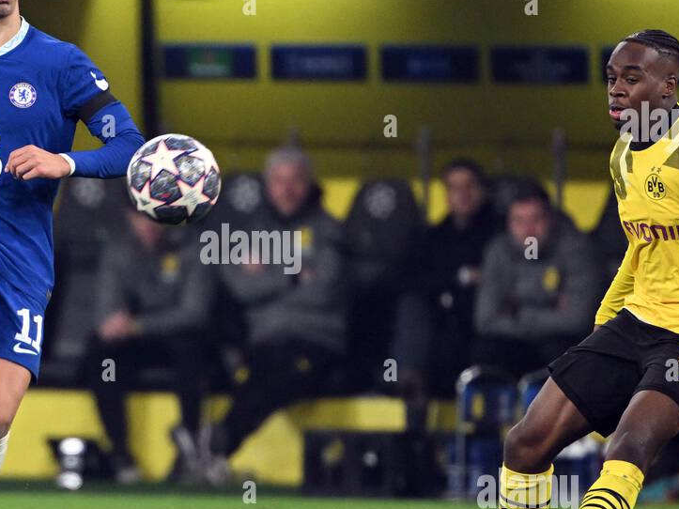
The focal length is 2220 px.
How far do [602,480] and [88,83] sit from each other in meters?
1.99

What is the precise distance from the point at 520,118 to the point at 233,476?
3.08 metres

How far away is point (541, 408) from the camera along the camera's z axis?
670 cm

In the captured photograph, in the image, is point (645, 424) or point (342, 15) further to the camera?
point (342, 15)

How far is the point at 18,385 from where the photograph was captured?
6711 millimetres

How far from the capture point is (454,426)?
12.9m

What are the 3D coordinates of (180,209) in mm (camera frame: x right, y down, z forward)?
(-471, -133, 6583)

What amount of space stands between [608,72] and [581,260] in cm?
567

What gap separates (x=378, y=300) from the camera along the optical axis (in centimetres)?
1310

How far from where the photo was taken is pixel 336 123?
14.3 metres

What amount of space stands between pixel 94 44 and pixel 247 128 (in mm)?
1134

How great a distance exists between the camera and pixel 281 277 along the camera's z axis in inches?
502

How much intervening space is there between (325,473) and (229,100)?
113 inches

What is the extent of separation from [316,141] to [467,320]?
2.02m

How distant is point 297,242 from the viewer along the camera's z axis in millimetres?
12699

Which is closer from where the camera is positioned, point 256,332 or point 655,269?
point 655,269

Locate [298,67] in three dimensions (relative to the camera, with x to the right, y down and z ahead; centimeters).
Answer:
(-27, -121, 1438)

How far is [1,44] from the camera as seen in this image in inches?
271

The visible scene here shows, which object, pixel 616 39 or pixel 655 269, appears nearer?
pixel 655 269

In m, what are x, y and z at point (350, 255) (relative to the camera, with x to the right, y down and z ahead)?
(0.07, 0.01, 13.08)

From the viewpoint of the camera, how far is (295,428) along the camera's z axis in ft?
43.1
